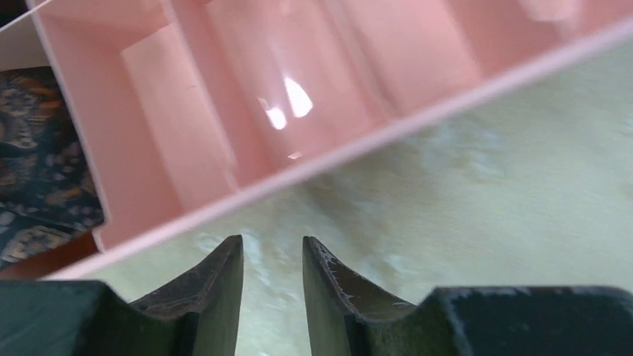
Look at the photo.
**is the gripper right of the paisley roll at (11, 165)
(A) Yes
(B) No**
A

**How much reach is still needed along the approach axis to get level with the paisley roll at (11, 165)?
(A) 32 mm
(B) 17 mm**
B

